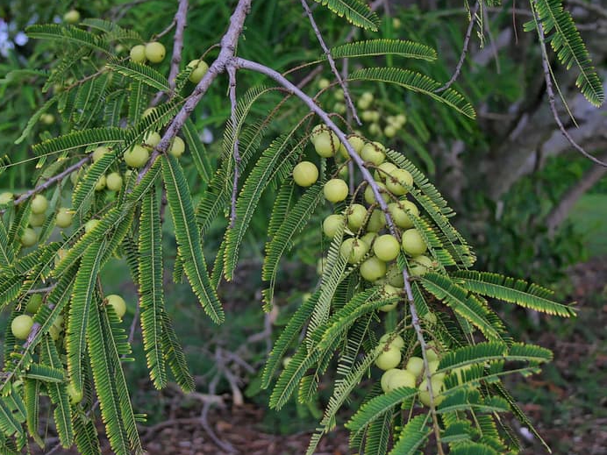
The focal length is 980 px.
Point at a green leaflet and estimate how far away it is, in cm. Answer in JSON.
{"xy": [189, 238], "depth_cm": 91.7}
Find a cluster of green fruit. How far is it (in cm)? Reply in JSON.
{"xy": [370, 216], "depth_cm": 90.6}
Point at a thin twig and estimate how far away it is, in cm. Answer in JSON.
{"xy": [235, 144], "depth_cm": 93.6}
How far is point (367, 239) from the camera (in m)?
0.893
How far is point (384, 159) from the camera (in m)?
0.940
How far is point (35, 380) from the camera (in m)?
0.863
